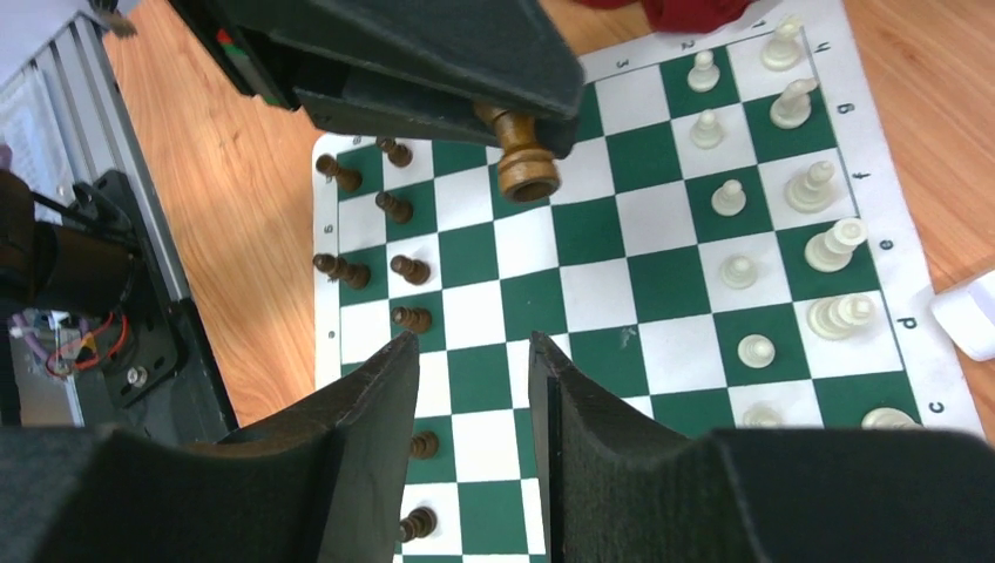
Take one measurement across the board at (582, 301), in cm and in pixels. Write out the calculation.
Physical size ~ 33.5 cm
Edge pixels: (316, 378), (906, 209)
Apparent size = sqrt((906 - 316)**2 + (378 - 209)**2) = 614 px
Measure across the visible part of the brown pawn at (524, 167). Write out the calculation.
Physical size ~ 2.2 cm
Edge pixels: (506, 111), (536, 200)
Apparent size = sqrt((536 - 506)**2 + (200 - 111)**2) = 94 px
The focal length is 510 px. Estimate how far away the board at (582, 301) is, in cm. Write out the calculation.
Distance from the camera = focal length * physical size / apparent size = 510 * 33.5 / 614 = 27.8 cm
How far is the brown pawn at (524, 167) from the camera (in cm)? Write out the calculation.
Distance from the camera = focal length * physical size / apparent size = 510 * 2.2 / 94 = 11.9 cm
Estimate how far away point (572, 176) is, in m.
0.295
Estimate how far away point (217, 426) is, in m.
0.345
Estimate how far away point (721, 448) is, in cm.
3.3
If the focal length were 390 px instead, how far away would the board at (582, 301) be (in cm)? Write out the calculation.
Distance from the camera = focal length * physical size / apparent size = 390 * 33.5 / 614 = 21.3 cm
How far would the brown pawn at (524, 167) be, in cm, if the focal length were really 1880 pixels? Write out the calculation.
Distance from the camera = focal length * physical size / apparent size = 1880 * 2.2 / 94 = 44.0 cm
